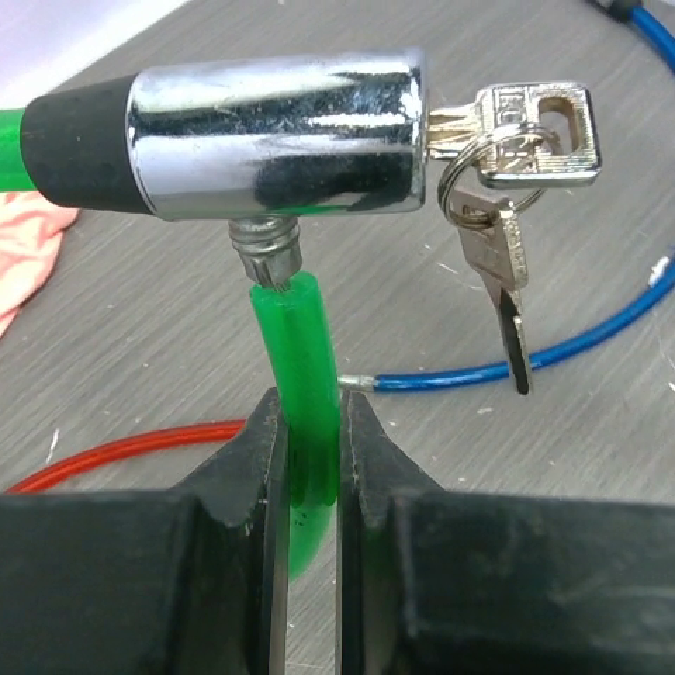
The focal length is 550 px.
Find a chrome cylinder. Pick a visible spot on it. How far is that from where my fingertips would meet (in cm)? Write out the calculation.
Where the fingertips would meet: at (309, 402), depth ≈ 14.9 cm
Chrome cylinder: at (300, 134), depth ≈ 6.9 cm
Forward = object depth - fingertip depth = 6.9 - 14.9 = -8.0 cm
Right of the fingertips ≈ 0.0 cm
Down from the fingertips ≈ -4.3 cm
Distance = sqrt(forward^2 + right^2 + down^2) = sqrt((-8.0)^2 + 0.0^2 + (-4.3)^2) = 9.1 cm
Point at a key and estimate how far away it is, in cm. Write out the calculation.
Position in the image: (519, 165)
Opposite edges: (510, 85), (516, 187)
Span in the image = sqrt((516 - 510)^2 + (187 - 85)^2) = 102 px
True span ≈ 1.3 cm
Depth = focal length * true span / span in the image = 550 * 1.3 / 102 = 7.0 cm
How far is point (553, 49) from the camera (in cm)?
51.6
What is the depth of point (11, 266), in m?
0.433
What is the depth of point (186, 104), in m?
0.072
